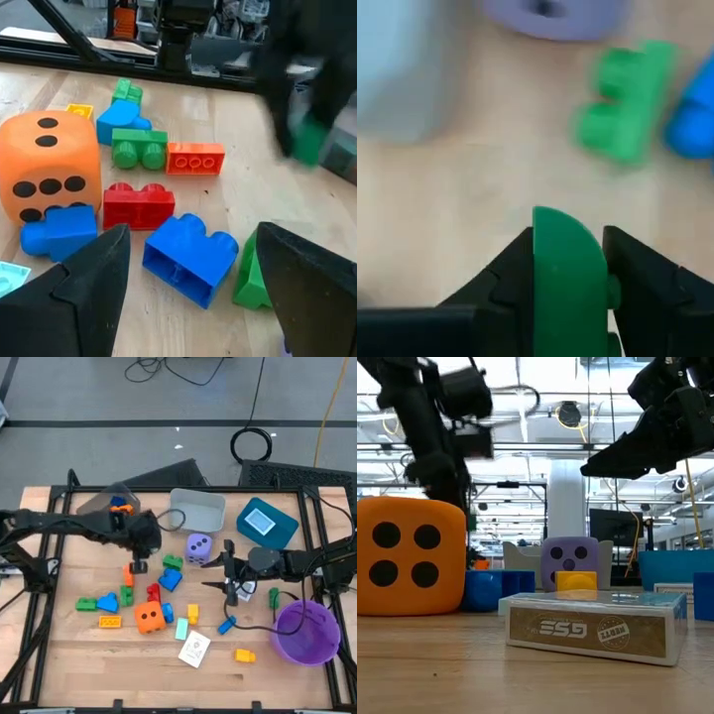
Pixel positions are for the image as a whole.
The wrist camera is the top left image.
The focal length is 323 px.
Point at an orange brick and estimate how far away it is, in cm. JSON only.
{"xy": [195, 158], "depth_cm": 35.7}
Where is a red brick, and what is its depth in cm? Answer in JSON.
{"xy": [138, 206], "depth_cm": 28.6}
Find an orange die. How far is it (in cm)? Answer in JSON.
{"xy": [46, 163], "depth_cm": 24.1}
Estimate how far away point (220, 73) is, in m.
0.574
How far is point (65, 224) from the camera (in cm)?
25.5
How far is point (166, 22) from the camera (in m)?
0.497
